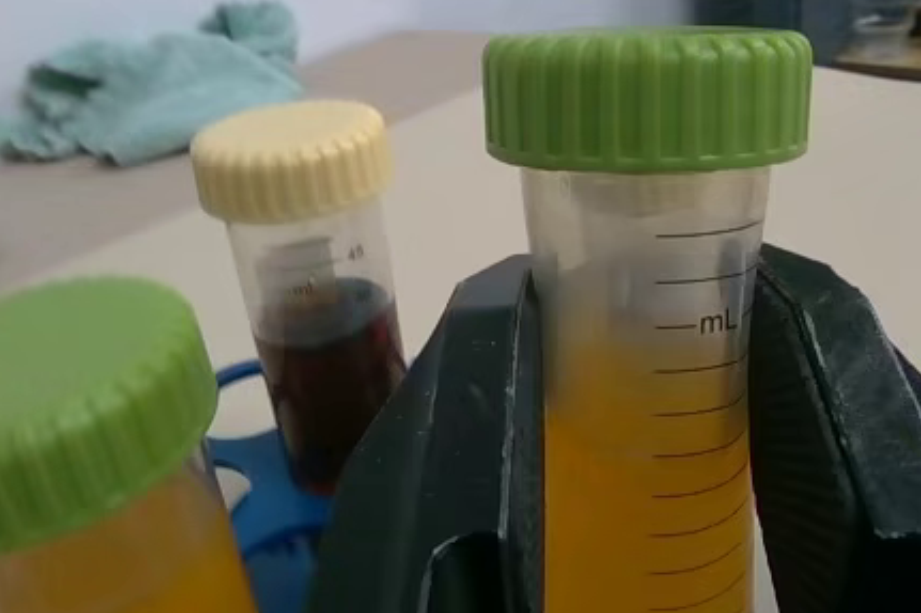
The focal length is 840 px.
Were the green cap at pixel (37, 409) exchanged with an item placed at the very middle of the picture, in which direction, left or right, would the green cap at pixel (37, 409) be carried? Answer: right
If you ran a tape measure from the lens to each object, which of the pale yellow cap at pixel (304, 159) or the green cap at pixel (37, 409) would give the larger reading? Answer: the pale yellow cap
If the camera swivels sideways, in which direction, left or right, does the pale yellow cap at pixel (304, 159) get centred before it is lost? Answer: left
